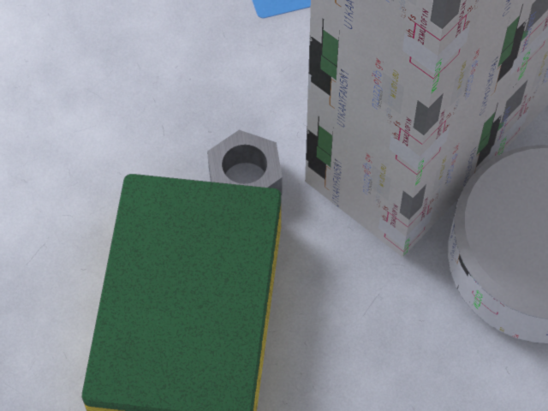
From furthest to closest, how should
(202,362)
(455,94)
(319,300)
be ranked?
(319,300) > (202,362) > (455,94)

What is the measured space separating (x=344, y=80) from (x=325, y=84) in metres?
0.02

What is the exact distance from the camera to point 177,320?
0.59 metres

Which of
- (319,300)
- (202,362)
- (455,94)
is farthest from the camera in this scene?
(319,300)

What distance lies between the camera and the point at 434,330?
0.62 metres

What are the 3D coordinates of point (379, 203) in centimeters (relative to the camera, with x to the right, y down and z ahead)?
(4.6, -0.1, 61.6)

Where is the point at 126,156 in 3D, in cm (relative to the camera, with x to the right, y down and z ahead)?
(-7.0, -2.3, 66.5)

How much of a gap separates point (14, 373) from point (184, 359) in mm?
82

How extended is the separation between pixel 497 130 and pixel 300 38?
0.12 metres

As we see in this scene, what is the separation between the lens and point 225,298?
1.954 ft

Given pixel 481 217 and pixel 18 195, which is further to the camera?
pixel 18 195

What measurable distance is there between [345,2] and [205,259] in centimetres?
14.3

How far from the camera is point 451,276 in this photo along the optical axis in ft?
2.08

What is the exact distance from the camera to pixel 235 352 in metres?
0.58

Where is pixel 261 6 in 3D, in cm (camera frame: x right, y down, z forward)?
(-0.6, -9.9, 70.5)

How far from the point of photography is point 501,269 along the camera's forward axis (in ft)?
1.96

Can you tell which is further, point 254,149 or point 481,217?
point 254,149

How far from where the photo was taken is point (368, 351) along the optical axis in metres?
0.62

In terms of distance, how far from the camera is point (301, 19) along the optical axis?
70.2 centimetres

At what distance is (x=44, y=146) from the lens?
0.67 metres

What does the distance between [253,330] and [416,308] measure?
0.08m

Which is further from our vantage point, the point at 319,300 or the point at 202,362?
the point at 319,300

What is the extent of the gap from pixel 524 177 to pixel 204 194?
5.54 inches
